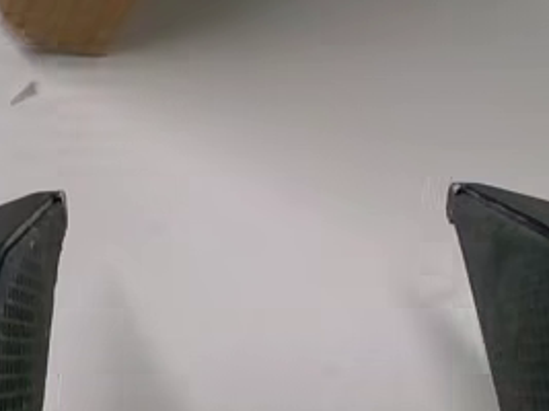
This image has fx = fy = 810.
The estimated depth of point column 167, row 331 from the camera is 12.5 centimetres.
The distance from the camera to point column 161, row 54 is 16.6 centimetres.
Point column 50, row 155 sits 15.0 centimetres from the camera.
